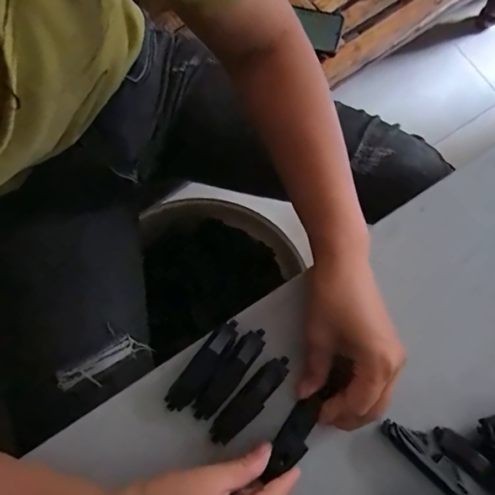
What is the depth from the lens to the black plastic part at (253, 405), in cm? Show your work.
Opposite edges: (287, 359), (213, 441)
True size across the view ≈ 8.8 cm
Size in the image = √((287 - 213)² + (441 - 359)²) = 110 px
Focal length ≈ 420 px
Distance from the camera = focal length · true size / size in the image = 420 · 8.8 / 110 = 33.6 cm
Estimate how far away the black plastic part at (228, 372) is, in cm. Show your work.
Opposite edges: (262, 329), (198, 418)
True size across the view ≈ 8.8 cm
Size in the image = √((262 - 198)² + (418 - 329)²) = 110 px
Distance from the camera = focal length · true size / size in the image = 420 · 8.8 / 110 = 33.6 cm
